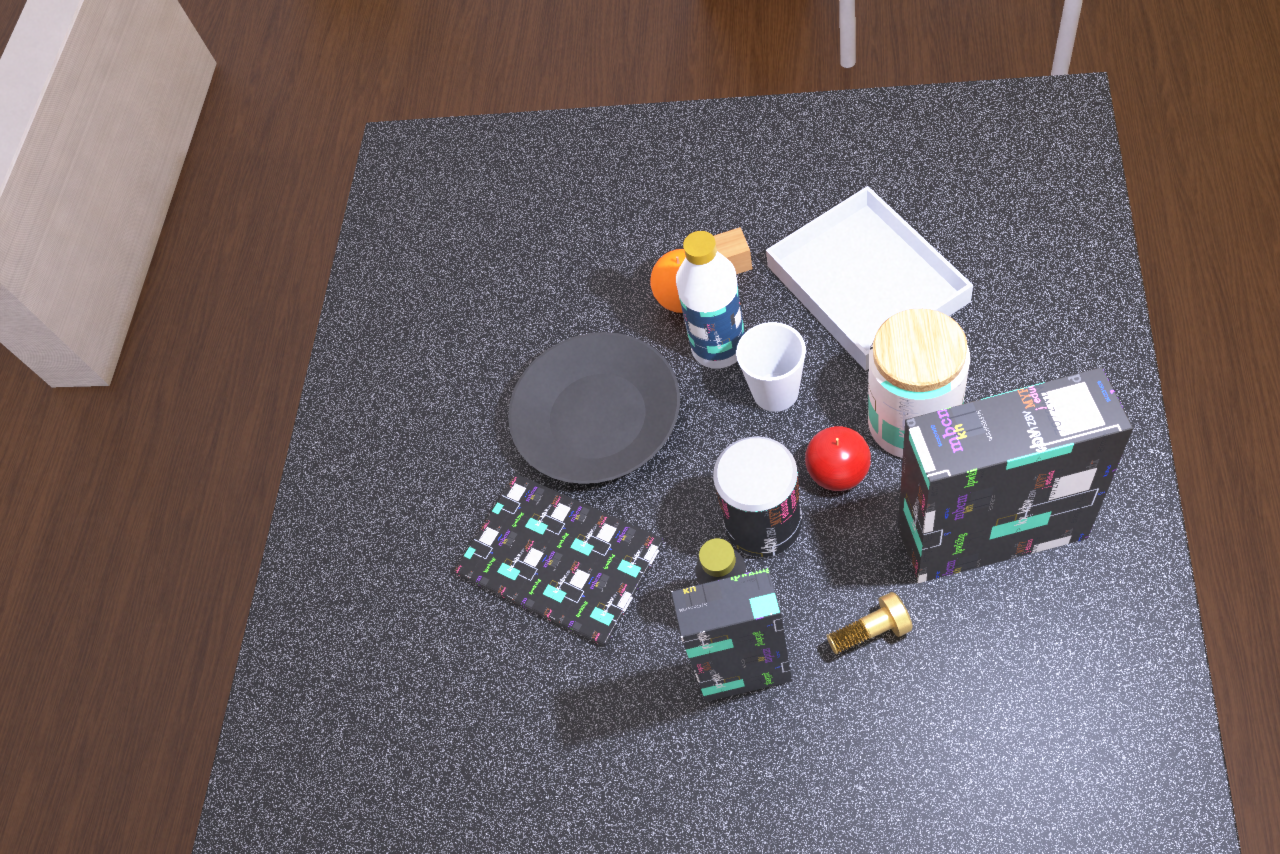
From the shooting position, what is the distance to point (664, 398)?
1.196m

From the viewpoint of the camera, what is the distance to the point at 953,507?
37.20 inches

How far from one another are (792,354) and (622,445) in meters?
0.193

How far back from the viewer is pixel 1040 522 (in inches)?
39.79

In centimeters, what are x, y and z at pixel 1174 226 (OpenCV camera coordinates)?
(87.5, -32.8, 192.4)

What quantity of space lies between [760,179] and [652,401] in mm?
312

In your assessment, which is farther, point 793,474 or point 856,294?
point 856,294

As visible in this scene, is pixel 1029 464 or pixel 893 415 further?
pixel 893 415

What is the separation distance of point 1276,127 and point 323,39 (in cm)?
184.6

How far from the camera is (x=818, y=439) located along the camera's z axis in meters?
1.104

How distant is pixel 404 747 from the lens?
107.6cm

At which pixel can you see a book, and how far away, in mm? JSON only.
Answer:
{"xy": [560, 558], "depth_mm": 1134}

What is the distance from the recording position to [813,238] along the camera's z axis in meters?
1.278

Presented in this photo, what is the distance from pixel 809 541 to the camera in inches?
43.74

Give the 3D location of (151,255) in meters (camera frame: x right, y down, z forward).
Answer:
(-0.937, -0.329, 2.254)

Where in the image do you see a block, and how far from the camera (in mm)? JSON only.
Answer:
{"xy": [734, 249], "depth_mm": 1252}

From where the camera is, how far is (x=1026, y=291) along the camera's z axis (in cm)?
120.7

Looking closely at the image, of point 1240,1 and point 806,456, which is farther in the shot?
point 1240,1

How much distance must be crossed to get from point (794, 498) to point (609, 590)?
0.659 ft
